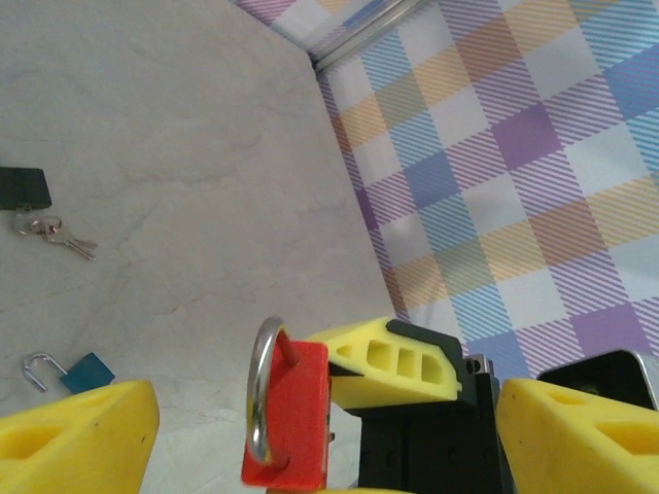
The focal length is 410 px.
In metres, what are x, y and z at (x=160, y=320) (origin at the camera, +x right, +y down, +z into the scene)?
(-0.138, 0.061, 0.340)

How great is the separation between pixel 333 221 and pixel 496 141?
33.1 cm

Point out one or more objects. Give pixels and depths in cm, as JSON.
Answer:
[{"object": "key", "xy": [64, 242], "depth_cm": 29.6}, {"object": "blue padlock", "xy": [84, 371], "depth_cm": 27.0}, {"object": "black padlock", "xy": [23, 187], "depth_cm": 27.6}]

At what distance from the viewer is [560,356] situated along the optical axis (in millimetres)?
665

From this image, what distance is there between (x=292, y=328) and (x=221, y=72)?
35.3 centimetres

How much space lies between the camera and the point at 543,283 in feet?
2.219

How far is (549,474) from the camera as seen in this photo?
74 mm

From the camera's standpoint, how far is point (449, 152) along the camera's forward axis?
0.754 metres

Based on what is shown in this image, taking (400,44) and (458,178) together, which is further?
(400,44)

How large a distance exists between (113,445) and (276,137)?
56.4 cm

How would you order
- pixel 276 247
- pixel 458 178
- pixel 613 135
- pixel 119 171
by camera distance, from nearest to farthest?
pixel 119 171 < pixel 276 247 < pixel 613 135 < pixel 458 178

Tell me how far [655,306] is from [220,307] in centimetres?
63.1

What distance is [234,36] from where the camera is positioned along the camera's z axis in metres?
0.602

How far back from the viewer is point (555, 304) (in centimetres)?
66.7

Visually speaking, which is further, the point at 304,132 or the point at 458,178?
the point at 458,178

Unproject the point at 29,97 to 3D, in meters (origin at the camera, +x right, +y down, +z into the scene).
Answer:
(-0.231, -0.119, 0.315)

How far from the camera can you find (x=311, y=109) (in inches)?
28.81

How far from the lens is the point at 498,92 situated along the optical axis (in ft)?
2.321
